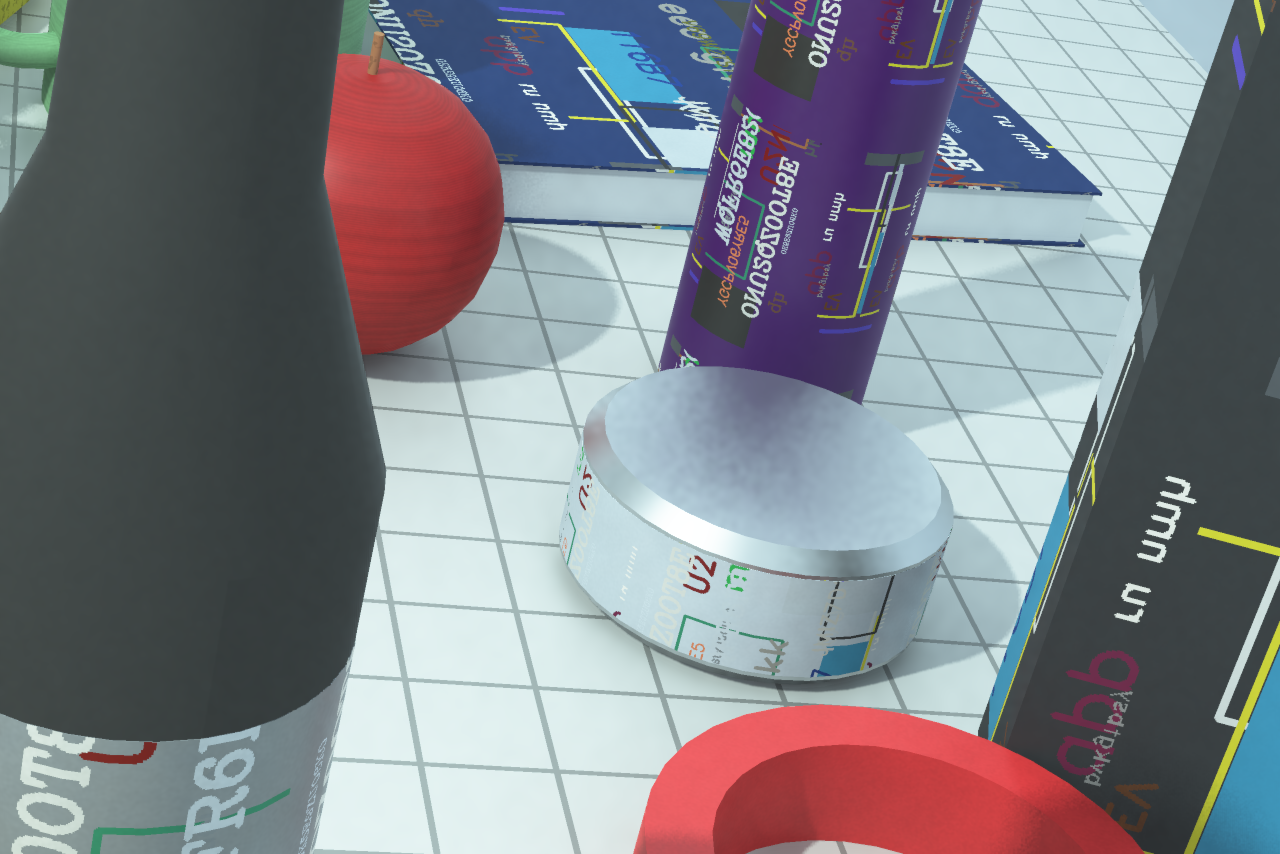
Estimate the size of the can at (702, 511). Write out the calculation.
Real size ≈ 8.2 cm
Endpoints: (572, 476), (936, 575)
Apparent size = sqrt((936 - 572)^2 + (575 - 476)^2) = 377 px
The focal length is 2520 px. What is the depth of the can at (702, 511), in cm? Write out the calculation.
Depth = focal length * real size / apparent size = 2520 * 8.2 / 377 = 54.8 cm
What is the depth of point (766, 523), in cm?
53.3
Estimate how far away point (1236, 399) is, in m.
0.458
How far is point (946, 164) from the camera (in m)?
0.777
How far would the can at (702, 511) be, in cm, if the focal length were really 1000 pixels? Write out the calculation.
Depth = focal length * real size / apparent size = 1000 * 8.2 / 377 = 21.8 cm
